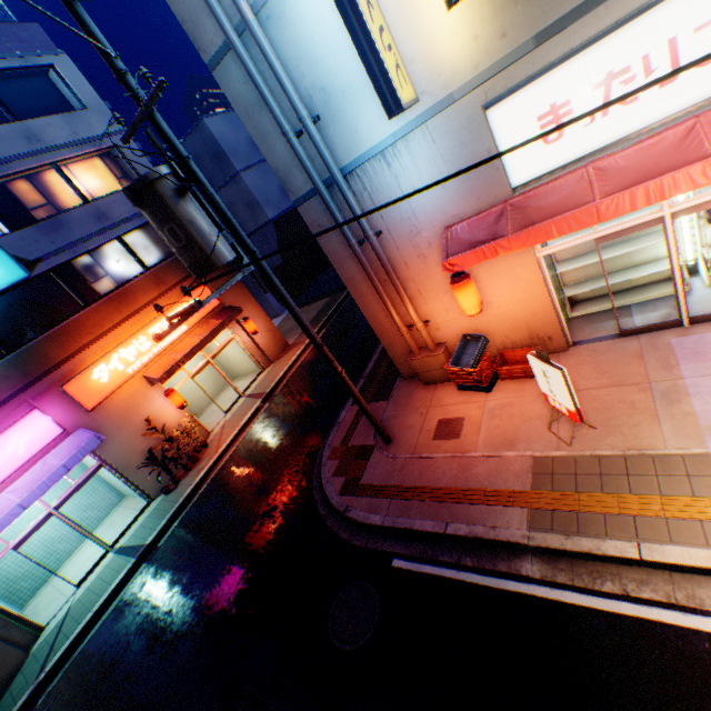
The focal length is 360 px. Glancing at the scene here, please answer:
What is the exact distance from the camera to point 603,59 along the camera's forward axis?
17.2 ft

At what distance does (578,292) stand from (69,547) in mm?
19284

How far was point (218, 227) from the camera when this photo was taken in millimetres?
6348

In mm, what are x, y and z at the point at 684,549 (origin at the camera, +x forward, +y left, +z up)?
(4441, -4115, -2422)

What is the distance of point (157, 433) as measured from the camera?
13547 mm

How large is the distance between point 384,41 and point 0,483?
14563 millimetres

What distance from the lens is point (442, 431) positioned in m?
8.27

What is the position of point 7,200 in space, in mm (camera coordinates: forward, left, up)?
(12086, 11840, 5269)

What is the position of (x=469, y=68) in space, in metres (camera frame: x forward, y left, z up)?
(5.70, -1.83, 4.61)

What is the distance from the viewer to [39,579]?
12.9 meters

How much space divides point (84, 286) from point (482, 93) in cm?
1447

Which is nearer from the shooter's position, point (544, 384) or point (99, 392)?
point (544, 384)

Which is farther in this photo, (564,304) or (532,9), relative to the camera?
(564,304)

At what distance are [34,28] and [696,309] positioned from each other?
2261 centimetres

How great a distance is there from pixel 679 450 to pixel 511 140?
5705 millimetres

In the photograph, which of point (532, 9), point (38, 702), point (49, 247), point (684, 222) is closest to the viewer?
point (532, 9)

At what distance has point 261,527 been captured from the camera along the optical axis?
30.7 ft

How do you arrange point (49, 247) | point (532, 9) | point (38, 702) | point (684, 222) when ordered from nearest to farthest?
point (532, 9)
point (684, 222)
point (38, 702)
point (49, 247)

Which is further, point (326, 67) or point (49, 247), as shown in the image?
point (49, 247)

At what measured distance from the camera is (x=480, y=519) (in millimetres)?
6141

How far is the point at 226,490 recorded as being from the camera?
11750mm

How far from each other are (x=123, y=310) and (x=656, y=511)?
16.1 meters

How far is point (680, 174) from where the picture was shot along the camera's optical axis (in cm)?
481
